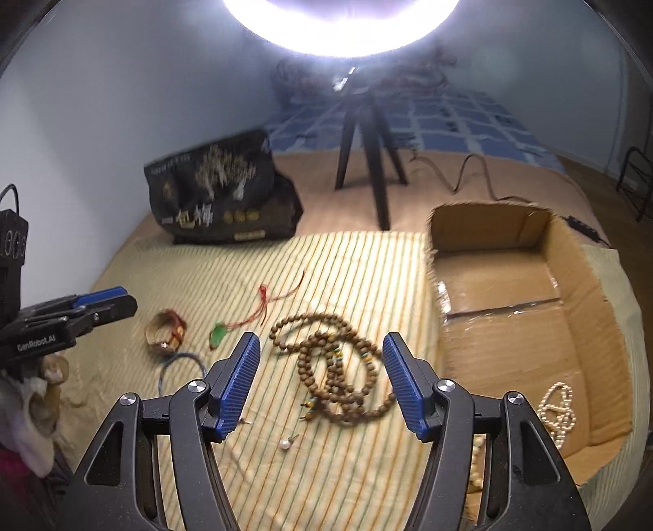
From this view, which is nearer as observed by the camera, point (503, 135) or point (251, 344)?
point (251, 344)

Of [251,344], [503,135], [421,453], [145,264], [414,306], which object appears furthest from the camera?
[503,135]

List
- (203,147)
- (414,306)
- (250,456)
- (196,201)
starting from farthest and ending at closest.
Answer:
(196,201), (203,147), (414,306), (250,456)

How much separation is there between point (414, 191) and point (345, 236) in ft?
0.48

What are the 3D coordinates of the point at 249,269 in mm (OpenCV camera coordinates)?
(-89, -3, 305)

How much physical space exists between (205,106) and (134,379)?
2.505 feet

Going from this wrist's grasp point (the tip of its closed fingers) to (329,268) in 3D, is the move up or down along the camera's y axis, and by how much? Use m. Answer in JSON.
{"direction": "up", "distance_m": 0.040}

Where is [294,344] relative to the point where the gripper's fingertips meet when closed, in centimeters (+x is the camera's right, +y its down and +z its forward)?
(-2.6, 3.0, 9.4)

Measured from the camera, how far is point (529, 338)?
0.17 meters

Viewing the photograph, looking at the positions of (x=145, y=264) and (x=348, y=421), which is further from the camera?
(x=145, y=264)

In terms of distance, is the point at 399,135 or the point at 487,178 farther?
the point at 399,135

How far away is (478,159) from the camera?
384mm

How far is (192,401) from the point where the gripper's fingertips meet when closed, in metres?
0.08

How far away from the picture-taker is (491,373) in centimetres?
16.3

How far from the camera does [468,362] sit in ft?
0.58

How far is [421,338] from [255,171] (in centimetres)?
25.0

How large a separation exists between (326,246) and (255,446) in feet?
0.76

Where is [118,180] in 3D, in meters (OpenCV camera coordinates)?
(-0.470, -0.212, 0.413)

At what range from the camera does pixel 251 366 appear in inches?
3.98

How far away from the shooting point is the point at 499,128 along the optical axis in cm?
52.1

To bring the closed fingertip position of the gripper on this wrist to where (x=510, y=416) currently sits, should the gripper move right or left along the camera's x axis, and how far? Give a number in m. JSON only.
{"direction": "right", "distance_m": 0.060}

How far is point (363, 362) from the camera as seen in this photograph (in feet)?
0.67

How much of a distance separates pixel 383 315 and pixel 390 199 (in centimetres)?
19.6

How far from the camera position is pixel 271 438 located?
17.3 cm

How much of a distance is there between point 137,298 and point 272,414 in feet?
0.94

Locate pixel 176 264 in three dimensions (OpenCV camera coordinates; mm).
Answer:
(-224, -12, 344)

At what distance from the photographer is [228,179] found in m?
0.29
